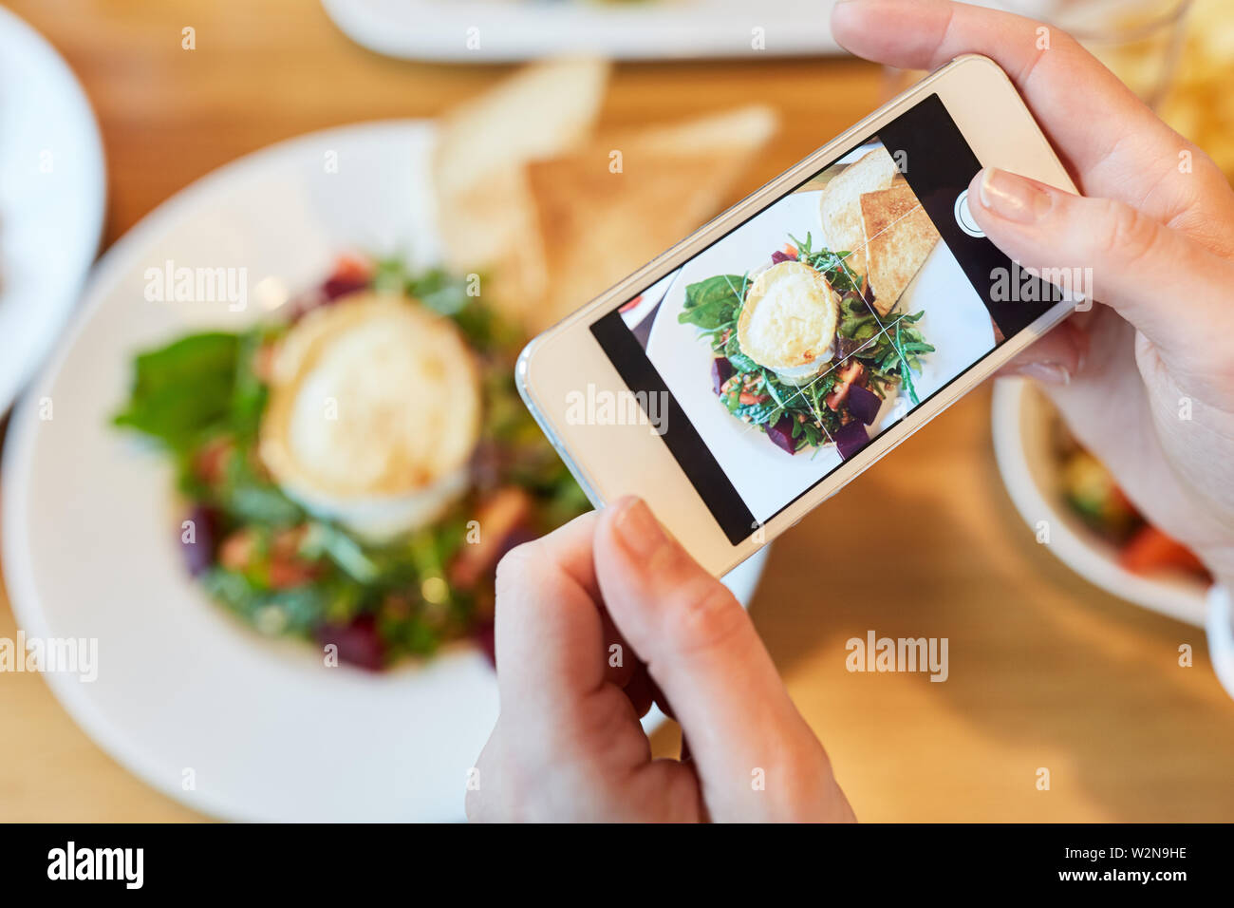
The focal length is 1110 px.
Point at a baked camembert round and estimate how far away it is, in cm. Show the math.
Position in the image: (373, 413)
Edges: (373, 294), (373, 537)
Apparent span = 537 − 294 = 243 px
Actual span ≈ 7.9 cm
Distance from the camera = focal length × actual span ÷ apparent span = 1110 × 7.9 ÷ 243 = 36.1 cm
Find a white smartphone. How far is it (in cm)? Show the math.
Position in the image: (803, 323)
Edges: (587, 491), (1045, 140)
Apparent span = √((1045 − 587)² + (491 − 140)²) = 577 px
Actual span ≈ 13.1 cm
Distance from the camera = focal length × actual span ÷ apparent span = 1110 × 13.1 ÷ 577 = 25.2 cm
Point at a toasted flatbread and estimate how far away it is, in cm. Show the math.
Position in the image: (498, 171)
Edges: (472, 270), (548, 62)
Apparent span = √((548 − 472)² + (270 − 62)²) = 221 px
Actual span ≈ 7.8 cm
Distance from the camera = focal length × actual span ÷ apparent span = 1110 × 7.8 ÷ 221 = 39.2 cm
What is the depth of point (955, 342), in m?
0.254
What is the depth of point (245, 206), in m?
0.381
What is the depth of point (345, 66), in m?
0.420
